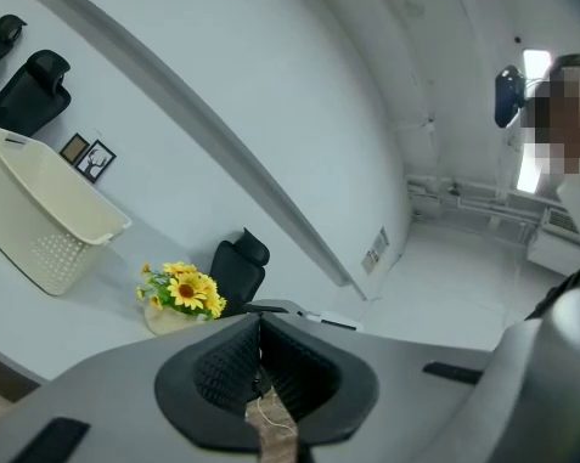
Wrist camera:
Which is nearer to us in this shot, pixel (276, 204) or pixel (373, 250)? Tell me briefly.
Pixel (276, 204) is nearer.
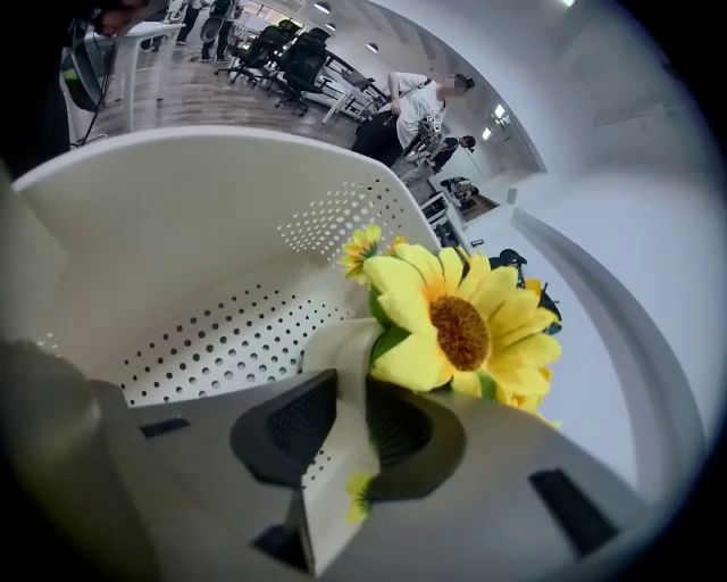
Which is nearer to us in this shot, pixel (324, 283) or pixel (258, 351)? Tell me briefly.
Pixel (258, 351) is nearer.
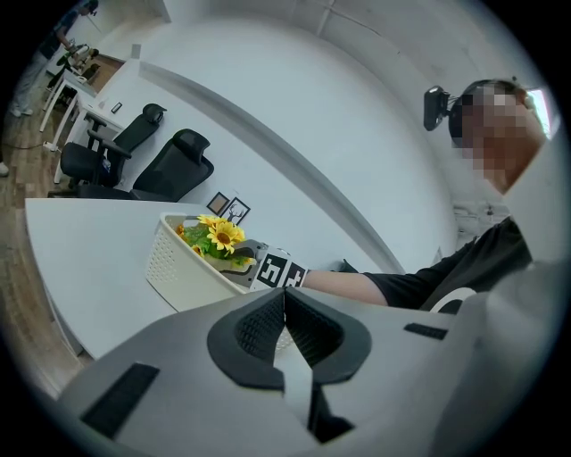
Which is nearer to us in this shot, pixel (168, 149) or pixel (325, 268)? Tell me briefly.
Pixel (168, 149) is nearer.
